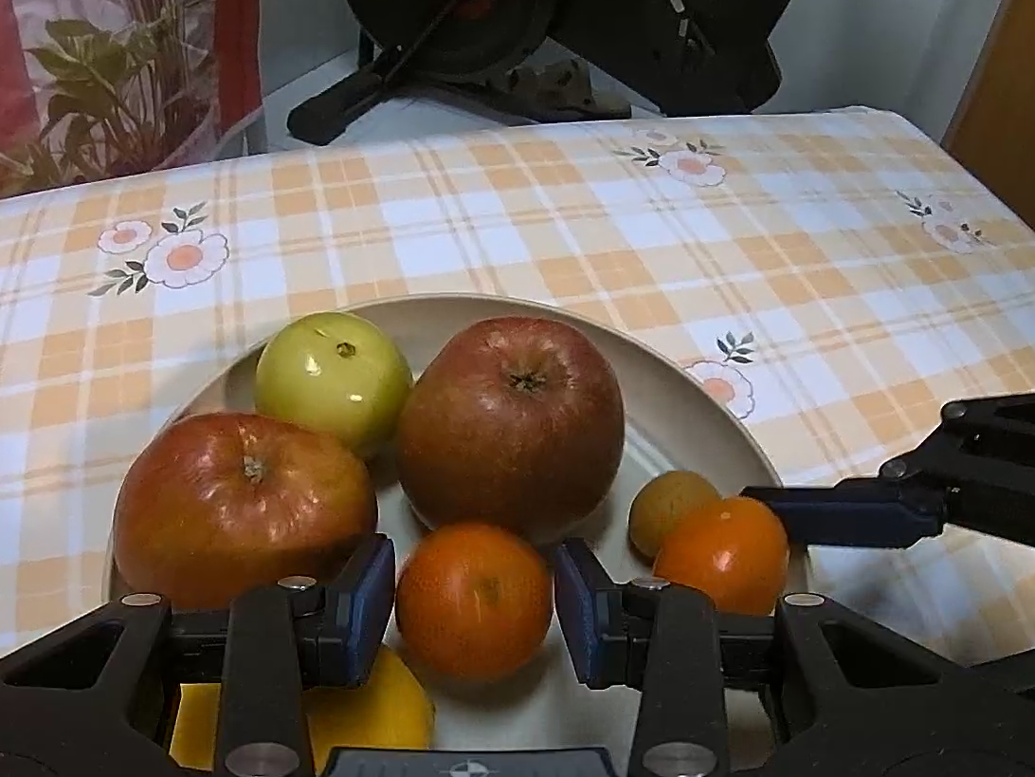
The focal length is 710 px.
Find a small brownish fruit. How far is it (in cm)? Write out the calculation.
Pixel: (666, 507)
Opposite edges: (628, 541), (702, 476)
Size in the image = √((702 - 628)² + (541 - 476)²) = 98 px
Real size ≈ 2.9 cm
Depth = focal length · real size / size in the image = 710 · 2.9 / 98 = 21.0 cm
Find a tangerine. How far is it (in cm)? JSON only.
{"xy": [474, 601], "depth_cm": 15.6}
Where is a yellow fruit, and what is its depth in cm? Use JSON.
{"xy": [382, 711], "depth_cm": 13.3}
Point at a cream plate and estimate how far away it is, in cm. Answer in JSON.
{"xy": [714, 426], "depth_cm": 22.0}
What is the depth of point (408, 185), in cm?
33.7
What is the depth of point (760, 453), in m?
0.207
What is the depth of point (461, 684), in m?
0.180
